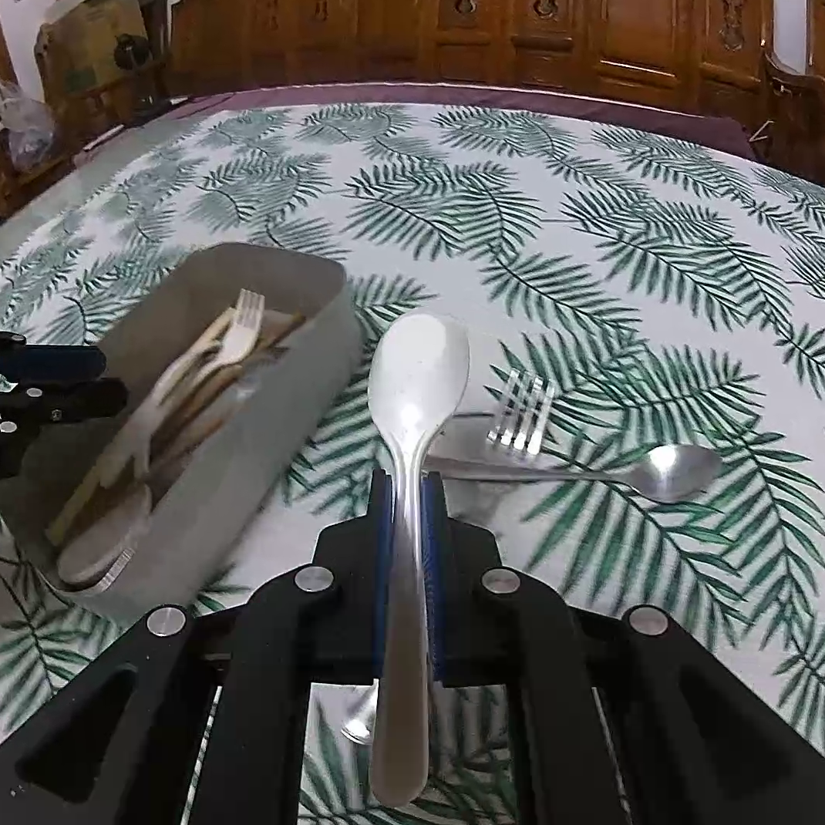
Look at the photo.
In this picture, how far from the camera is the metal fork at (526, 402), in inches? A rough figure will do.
9 in

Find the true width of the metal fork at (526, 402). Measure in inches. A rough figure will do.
1 in

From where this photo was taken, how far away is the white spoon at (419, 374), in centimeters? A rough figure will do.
14 cm

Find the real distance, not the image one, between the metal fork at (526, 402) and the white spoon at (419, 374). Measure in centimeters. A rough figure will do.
12 cm

